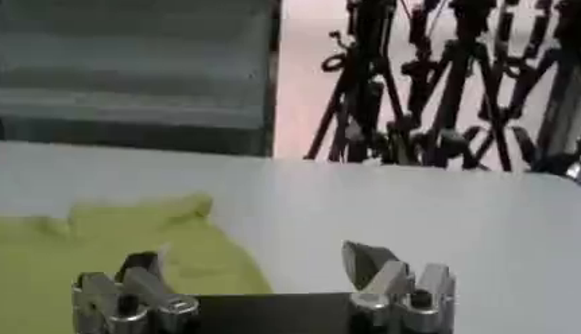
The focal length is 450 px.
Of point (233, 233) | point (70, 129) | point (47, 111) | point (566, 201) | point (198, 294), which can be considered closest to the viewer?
point (198, 294)

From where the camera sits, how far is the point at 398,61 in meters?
1.466

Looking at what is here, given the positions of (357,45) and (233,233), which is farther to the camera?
(357,45)

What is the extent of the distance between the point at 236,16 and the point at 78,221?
1.035 metres

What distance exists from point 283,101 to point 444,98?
0.505 metres

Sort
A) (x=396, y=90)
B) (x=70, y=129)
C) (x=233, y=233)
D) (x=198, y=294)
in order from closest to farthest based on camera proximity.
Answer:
1. (x=198, y=294)
2. (x=233, y=233)
3. (x=396, y=90)
4. (x=70, y=129)

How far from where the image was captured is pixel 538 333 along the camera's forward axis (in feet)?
1.145

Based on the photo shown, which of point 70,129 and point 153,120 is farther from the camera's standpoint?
point 70,129

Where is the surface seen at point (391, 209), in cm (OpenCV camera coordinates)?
(11.2, 4.8, 51.7)

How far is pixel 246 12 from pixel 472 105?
2.360ft

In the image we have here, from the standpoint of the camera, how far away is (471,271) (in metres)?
0.418

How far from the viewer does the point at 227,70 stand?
138.3cm

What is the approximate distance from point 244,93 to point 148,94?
0.262m

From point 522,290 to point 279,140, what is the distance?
1171 millimetres

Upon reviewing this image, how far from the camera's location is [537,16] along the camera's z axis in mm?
1338

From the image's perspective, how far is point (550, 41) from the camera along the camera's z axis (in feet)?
4.312

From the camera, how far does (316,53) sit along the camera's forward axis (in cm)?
147.6

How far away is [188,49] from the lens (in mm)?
1358

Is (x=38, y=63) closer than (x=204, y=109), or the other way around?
(x=204, y=109)

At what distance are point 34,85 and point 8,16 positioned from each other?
29.6 centimetres

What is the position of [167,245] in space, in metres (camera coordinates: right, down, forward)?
(-0.114, 0.073, 0.405)

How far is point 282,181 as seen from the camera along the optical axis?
22.44 inches

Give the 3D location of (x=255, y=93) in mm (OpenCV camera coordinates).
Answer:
(-102, -207, 1255)
